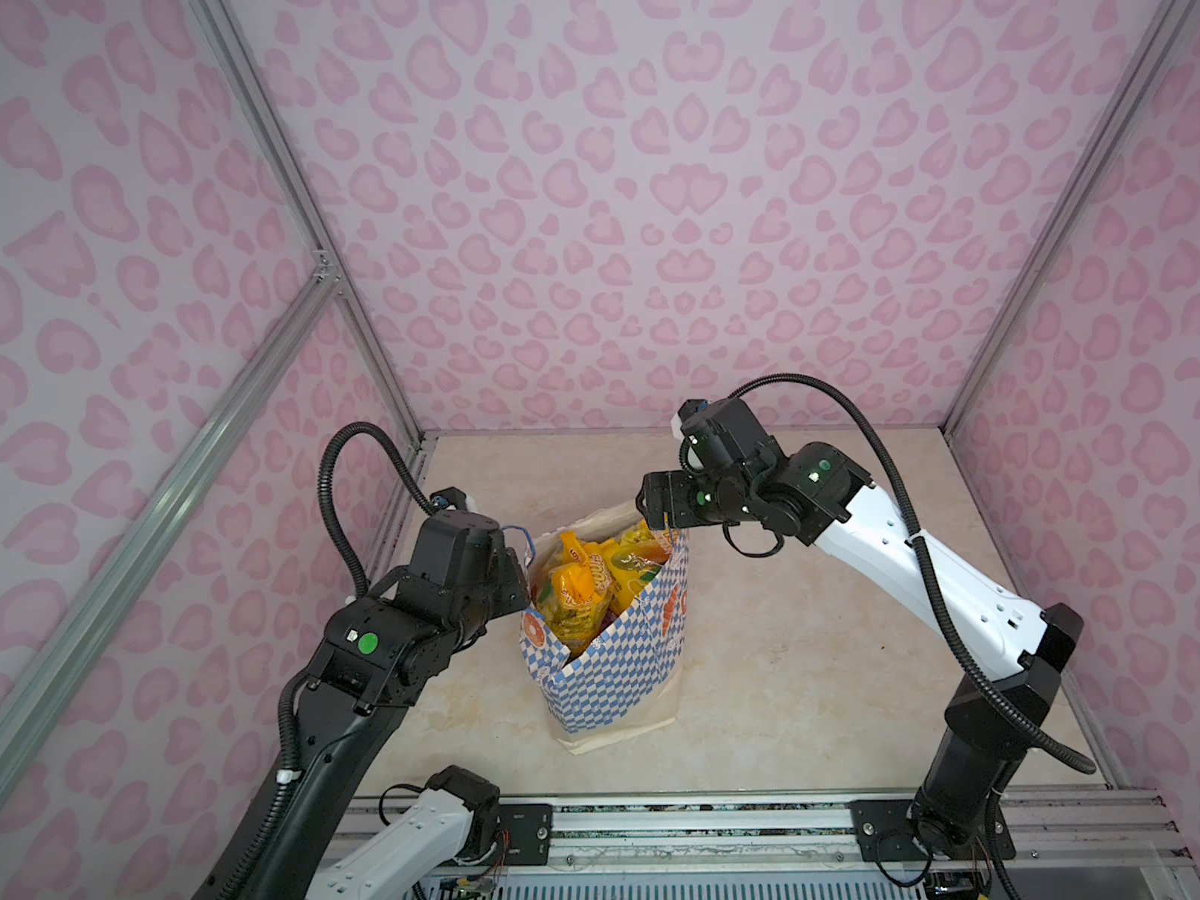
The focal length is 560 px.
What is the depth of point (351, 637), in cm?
42.3
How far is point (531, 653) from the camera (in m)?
0.703
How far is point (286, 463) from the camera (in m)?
0.866
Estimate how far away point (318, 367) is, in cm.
93.5
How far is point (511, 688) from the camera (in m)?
0.880
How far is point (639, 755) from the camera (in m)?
0.817
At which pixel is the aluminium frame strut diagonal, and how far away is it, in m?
(247, 375), 0.750 m
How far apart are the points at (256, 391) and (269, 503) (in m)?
0.181
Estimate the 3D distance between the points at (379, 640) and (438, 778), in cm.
34.2
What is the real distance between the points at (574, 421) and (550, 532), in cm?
53.6
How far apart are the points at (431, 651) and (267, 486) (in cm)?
55.4
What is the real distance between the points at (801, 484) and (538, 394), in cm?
81.5
